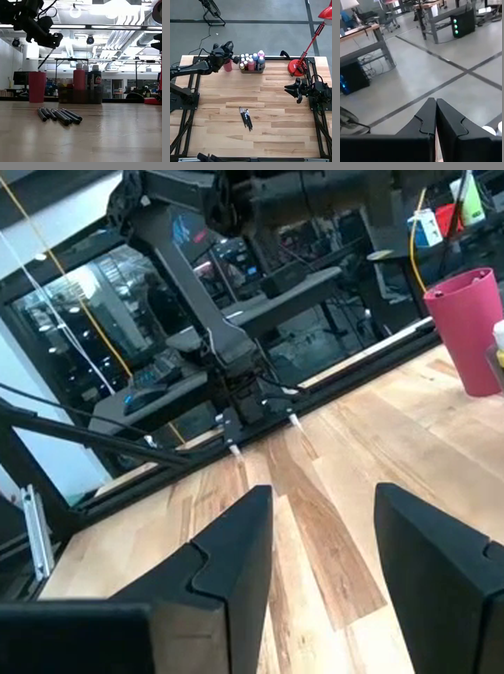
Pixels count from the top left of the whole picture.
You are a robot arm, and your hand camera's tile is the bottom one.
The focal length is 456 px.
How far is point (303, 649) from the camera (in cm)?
32.4
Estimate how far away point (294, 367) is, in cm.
393.5
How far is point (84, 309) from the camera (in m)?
3.716
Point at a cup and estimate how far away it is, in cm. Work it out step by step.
Pixel: (473, 328)
Edge pixels: (454, 275), (498, 392)
Apparent size = √((498 − 454)² + (392 − 275)²) = 125 px
Actual size ≈ 14.6 cm
Distance = focal length × actual size ÷ apparent size = 456 × 14.6 ÷ 125 = 53.3 cm
